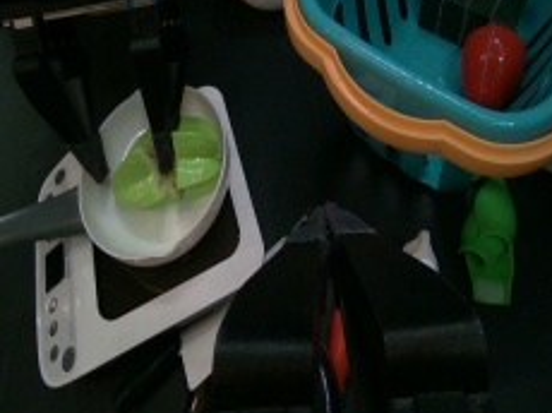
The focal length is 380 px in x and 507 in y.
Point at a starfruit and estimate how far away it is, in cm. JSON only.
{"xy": [198, 171], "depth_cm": 30.5}
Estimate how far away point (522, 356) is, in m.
0.268
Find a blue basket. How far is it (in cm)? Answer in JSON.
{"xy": [363, 78], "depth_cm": 24.9}
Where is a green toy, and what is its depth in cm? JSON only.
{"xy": [488, 234], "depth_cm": 28.6}
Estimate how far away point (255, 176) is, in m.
0.364
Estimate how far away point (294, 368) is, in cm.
7.1
